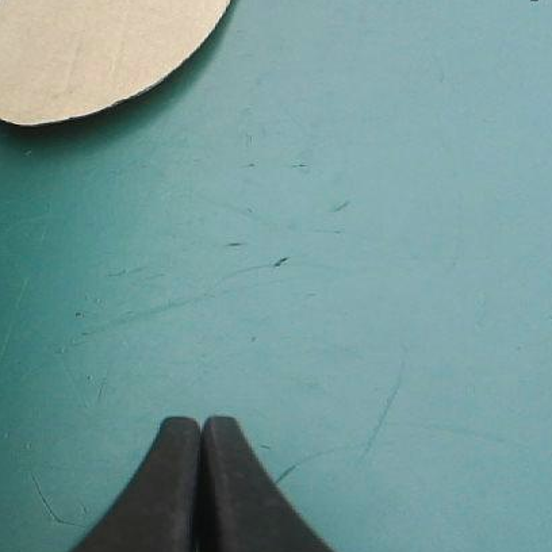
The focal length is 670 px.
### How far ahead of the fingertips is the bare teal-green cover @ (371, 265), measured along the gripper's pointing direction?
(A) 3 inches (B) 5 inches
(B) 5 inches

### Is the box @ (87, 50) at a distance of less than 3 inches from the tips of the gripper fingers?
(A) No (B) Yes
(A) No

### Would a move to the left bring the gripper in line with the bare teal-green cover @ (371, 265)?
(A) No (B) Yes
(A) No

